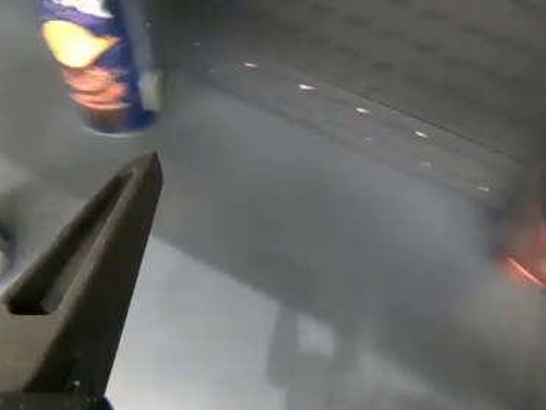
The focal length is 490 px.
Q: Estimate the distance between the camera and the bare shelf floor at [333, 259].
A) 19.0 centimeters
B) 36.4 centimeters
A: B
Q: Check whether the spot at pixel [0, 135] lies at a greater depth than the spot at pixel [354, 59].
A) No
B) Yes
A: B
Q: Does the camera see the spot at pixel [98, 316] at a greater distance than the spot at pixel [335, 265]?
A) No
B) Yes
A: A
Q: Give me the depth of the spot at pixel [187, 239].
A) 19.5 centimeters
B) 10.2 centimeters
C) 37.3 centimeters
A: C
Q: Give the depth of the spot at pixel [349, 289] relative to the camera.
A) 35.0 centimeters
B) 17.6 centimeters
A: A
